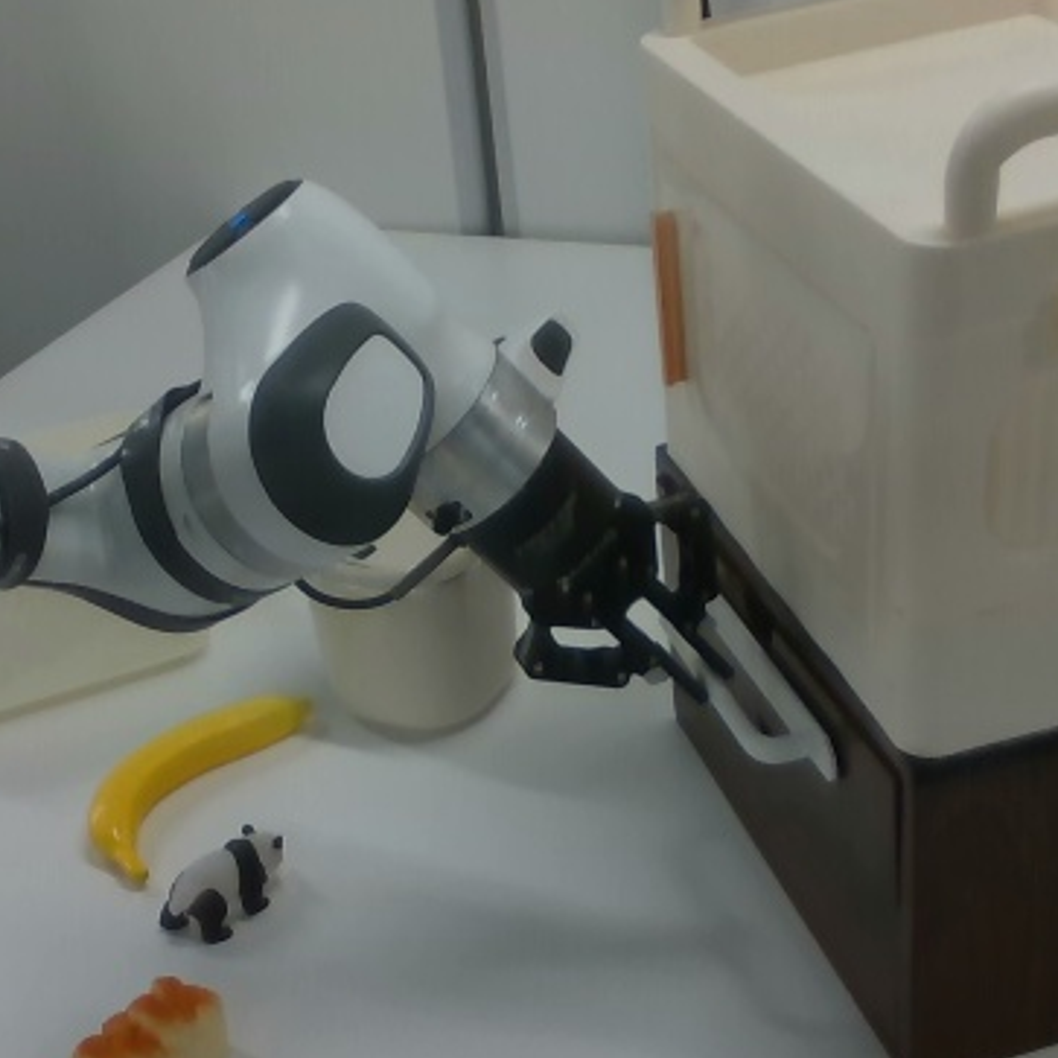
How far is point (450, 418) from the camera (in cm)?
82.0
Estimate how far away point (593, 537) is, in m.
0.87
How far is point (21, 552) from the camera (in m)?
0.77
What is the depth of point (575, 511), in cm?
86.5
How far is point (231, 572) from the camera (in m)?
0.78
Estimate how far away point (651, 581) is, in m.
0.91
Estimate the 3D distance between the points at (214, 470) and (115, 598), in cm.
10.3
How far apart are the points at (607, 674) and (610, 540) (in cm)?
7.5
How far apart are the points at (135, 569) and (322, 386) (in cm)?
13.1
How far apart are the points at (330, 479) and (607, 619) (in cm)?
22.6
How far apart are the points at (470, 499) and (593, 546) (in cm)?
7.1
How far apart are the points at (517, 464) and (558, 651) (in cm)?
12.4
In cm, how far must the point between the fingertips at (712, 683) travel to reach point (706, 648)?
3.0
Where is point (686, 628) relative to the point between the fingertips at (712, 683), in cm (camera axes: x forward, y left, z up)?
-3.2, 1.9, 3.0
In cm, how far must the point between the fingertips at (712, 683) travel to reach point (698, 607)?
5.1
